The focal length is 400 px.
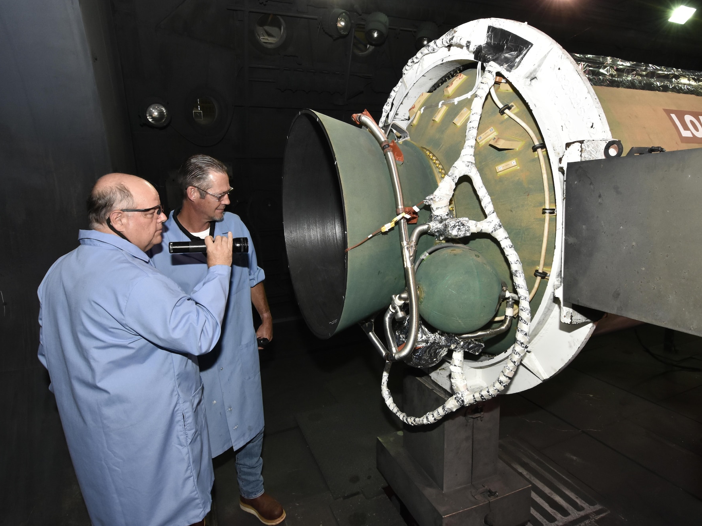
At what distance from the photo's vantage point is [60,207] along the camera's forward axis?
7.11ft

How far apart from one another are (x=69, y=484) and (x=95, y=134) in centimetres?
180

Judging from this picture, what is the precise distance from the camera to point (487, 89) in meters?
1.22

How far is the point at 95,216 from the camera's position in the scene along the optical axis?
53.4 inches

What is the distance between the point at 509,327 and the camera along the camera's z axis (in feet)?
4.17

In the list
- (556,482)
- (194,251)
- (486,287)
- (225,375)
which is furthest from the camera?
(556,482)

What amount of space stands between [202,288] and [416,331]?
749 mm

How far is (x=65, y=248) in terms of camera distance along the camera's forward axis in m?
2.22

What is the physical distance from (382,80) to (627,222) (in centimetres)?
299

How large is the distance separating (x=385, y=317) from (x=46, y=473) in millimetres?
2058

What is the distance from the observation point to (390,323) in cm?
123

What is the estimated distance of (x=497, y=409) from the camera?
1633mm

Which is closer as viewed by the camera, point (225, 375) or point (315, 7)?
point (225, 375)

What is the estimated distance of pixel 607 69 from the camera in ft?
4.88

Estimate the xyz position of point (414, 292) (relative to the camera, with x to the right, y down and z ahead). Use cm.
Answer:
(18, 8, 111)

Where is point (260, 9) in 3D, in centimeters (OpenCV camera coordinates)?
(-64, -180, 286)

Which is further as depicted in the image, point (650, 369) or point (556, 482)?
point (650, 369)

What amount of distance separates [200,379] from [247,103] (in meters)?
2.41

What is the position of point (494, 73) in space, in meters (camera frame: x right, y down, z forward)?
(0.45, -0.59, 1.25)

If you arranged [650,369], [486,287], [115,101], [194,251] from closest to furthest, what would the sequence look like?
[486,287]
[194,251]
[115,101]
[650,369]

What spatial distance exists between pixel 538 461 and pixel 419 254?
180 centimetres

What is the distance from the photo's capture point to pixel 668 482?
213 centimetres

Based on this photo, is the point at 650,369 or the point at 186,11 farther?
the point at 650,369
